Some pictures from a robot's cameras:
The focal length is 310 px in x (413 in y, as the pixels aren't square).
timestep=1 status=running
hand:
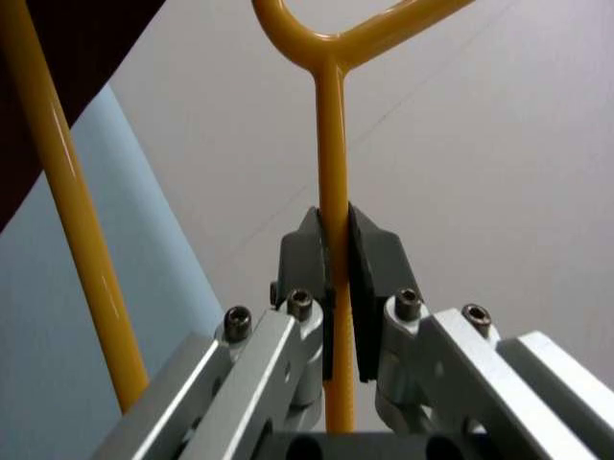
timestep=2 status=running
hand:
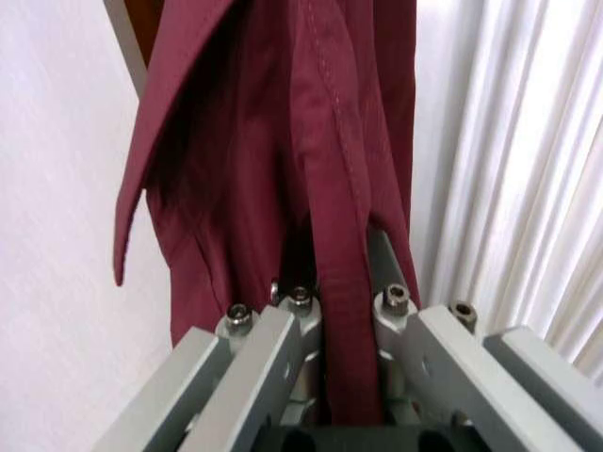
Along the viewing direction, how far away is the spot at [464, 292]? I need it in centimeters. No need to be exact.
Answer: roughly 47 cm
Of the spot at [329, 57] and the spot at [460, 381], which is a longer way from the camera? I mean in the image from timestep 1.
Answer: the spot at [329, 57]
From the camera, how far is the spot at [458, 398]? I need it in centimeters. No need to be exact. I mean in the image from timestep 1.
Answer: roughly 7 cm
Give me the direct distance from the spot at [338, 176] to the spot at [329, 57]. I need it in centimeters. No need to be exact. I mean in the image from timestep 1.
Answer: roughly 3 cm
